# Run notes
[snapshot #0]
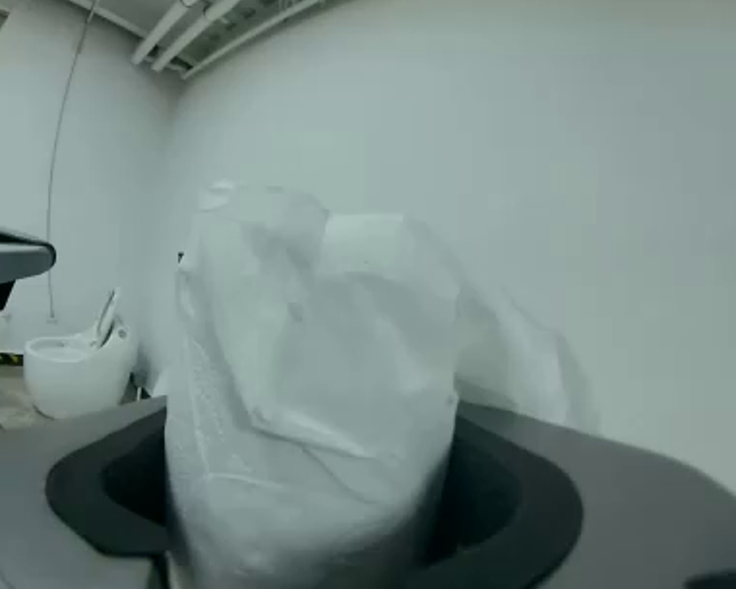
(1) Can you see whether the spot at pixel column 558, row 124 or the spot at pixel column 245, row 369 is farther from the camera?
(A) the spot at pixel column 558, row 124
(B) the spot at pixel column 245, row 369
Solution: (A)
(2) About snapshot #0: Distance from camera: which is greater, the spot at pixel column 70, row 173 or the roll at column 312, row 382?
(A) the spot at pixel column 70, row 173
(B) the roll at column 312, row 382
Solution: (A)
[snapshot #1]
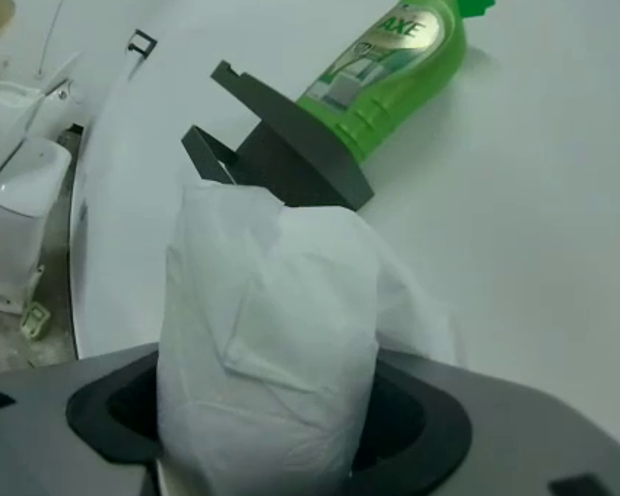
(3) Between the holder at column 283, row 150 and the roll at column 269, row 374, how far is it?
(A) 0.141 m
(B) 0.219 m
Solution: (B)
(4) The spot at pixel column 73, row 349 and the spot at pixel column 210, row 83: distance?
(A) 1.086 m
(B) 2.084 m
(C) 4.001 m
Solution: (A)
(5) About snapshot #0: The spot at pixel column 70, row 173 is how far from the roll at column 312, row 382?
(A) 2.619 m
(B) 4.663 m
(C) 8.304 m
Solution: (A)
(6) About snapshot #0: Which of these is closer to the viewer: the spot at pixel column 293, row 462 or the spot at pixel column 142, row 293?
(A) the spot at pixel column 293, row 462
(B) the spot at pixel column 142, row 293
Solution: (A)
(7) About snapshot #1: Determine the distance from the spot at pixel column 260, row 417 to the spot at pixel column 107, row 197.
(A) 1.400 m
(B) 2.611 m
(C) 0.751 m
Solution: (C)
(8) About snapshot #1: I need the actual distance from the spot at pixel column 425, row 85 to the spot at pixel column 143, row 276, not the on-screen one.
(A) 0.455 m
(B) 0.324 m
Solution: (A)
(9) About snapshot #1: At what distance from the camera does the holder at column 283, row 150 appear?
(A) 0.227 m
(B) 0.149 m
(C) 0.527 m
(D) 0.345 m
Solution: (A)
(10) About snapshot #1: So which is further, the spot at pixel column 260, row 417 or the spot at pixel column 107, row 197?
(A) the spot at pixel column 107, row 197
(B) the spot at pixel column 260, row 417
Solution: (A)
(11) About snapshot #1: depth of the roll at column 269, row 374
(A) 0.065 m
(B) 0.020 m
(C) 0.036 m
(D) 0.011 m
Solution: (A)
